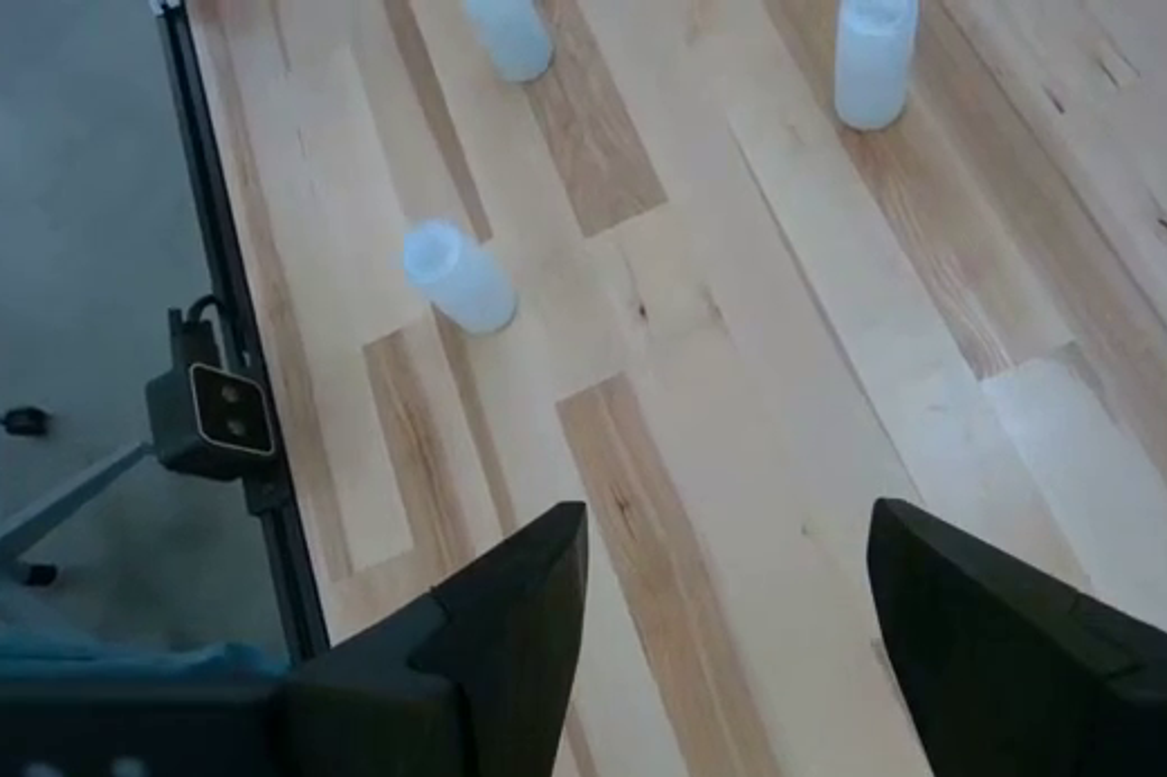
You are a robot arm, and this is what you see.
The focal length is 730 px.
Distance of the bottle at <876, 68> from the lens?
The depth is 31.2 cm.

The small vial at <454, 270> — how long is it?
It measures roughly 6.3 cm.

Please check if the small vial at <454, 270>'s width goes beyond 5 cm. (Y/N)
N

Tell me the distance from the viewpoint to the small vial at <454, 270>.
31.3 cm from the camera.

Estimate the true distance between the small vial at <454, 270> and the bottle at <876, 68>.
It comes to 20.2 cm.

